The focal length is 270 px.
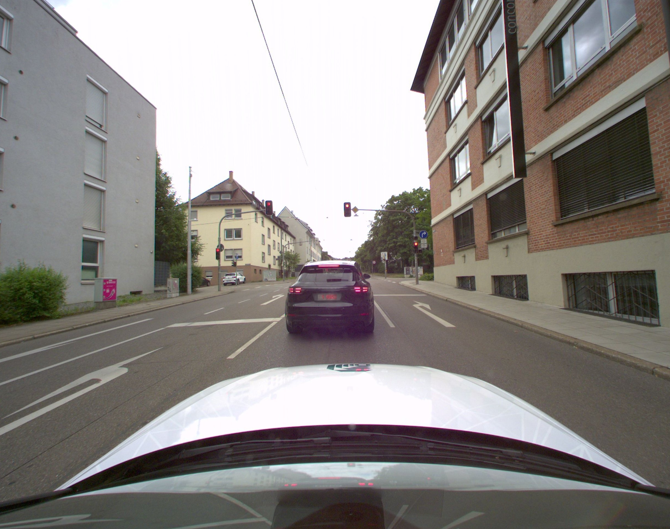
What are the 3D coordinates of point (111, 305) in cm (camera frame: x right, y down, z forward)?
(-965, 173, 1188)

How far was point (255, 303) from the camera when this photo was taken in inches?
482

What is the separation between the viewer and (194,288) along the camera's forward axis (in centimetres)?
1885

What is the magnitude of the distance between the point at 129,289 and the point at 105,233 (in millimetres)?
3445

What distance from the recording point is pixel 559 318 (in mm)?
6433

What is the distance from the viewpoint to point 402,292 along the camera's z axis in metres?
15.2

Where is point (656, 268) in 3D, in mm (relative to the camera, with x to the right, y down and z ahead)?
(6696, 77, 5276)

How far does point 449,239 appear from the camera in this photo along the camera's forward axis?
16.5 metres

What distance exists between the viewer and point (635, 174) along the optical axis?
18.8 ft

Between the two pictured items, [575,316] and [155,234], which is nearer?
[575,316]

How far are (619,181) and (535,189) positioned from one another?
2710mm

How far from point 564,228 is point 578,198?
2.87ft

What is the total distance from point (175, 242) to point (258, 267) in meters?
20.9

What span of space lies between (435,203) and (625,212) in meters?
13.3

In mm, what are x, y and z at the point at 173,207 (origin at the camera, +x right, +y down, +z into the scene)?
(-12587, -4397, 21240)

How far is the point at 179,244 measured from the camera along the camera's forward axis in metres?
20.4

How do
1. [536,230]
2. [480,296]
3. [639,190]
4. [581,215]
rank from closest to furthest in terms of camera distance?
[639,190]
[581,215]
[536,230]
[480,296]

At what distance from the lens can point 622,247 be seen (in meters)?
5.96

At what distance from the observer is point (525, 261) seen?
9318mm

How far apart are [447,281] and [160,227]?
20.3m

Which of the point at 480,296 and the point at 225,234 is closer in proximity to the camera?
the point at 480,296

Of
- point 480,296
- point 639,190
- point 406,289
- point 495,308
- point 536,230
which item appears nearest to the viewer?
point 639,190
